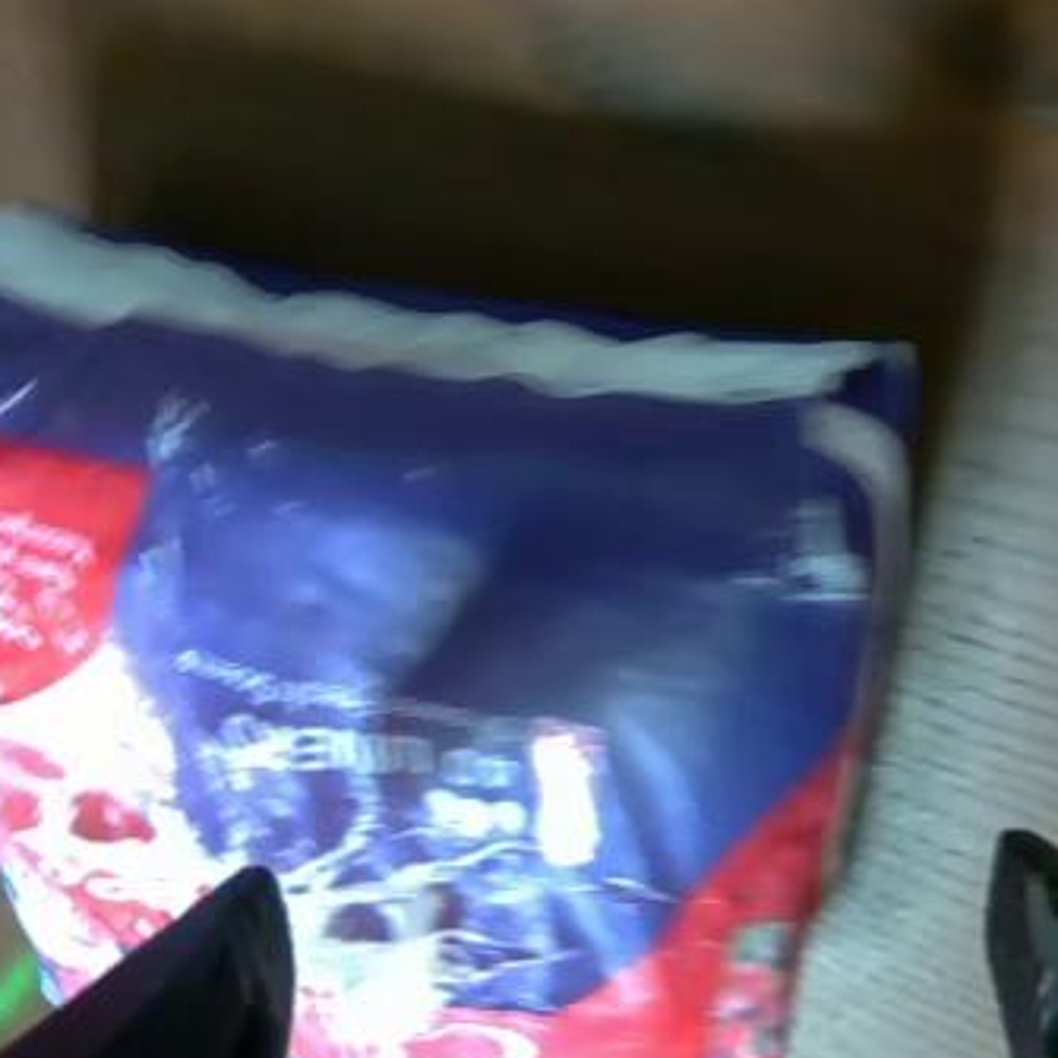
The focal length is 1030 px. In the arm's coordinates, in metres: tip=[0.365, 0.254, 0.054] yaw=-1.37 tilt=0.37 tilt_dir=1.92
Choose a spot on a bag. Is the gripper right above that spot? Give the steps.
Bag: at (383, 579)
Where the gripper would land: (618, 914)
Error right in the image: about -0.022 m
Error up in the image: about 0.031 m
Image right, in the arm's axes = (cos(yaw), sin(yaw)) = (cos(-1.37), sin(-1.37)) = (0.199, -0.980)
Image up, in the arm's axes = (-sin(yaw), cos(yaw)) = (0.980, 0.199)
Move = error right * image right + error up * image up = -0.022 * (0.199, -0.980) + 0.031 * (0.980, 0.199) = (0.026, 0.028) m
New position = tip + move = (0.365, 0.254) + (0.026, 0.028) = (0.391, 0.282) m
Length of the move = sqrt(0.026^2 + 0.028^2) = 0.038 m
Lined up (within 0.02 m)? 0.038 >= 0.02, so no
